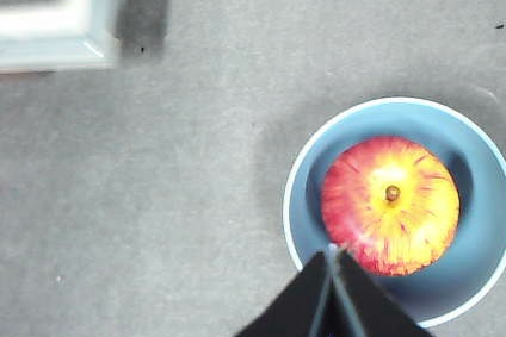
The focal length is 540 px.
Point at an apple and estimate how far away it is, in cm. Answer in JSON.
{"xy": [389, 194], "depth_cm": 27.2}
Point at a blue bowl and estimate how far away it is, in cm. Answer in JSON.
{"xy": [437, 293], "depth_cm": 28.6}
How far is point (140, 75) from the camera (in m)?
0.389
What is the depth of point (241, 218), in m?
0.353
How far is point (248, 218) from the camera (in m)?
0.352
